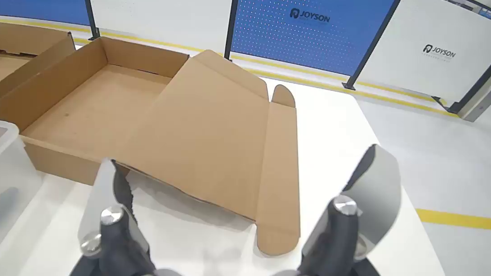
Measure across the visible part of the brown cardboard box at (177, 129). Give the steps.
Physical span ≈ 48.3 cm
Opposite edges: (35, 76), (297, 174)
Span in the image = √((297 − 35)² + (174 − 76)²) = 280 px
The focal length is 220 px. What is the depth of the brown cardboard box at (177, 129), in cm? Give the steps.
Depth = focal length × physical span ÷ span in the image = 220 × 48.3 ÷ 280 = 38.0 cm
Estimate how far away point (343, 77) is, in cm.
250.6
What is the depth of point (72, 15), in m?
2.205
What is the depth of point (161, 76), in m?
0.512
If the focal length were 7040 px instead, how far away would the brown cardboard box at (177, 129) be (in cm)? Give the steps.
Depth = focal length × physical span ÷ span in the image = 7040 × 48.3 ÷ 280 = 1214.4 cm
